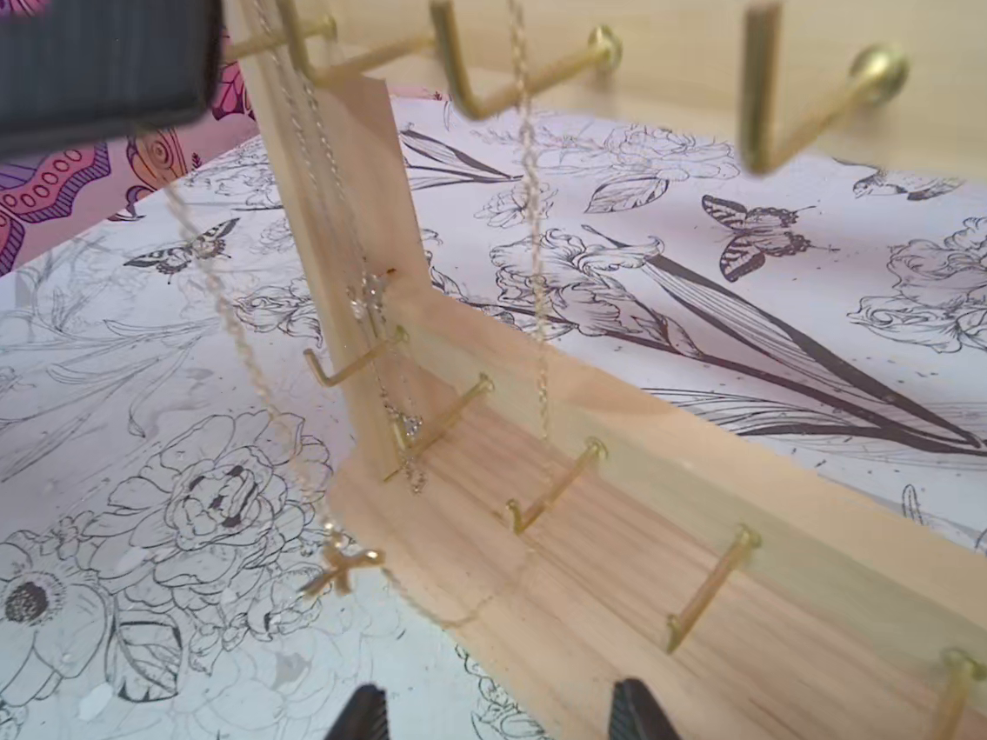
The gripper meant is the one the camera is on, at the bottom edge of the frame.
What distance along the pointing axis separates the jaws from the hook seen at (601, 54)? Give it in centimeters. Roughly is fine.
4 cm.
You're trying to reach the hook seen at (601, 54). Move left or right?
Right.
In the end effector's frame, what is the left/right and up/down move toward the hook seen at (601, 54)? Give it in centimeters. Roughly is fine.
Right by 2 cm, up by 9 cm.
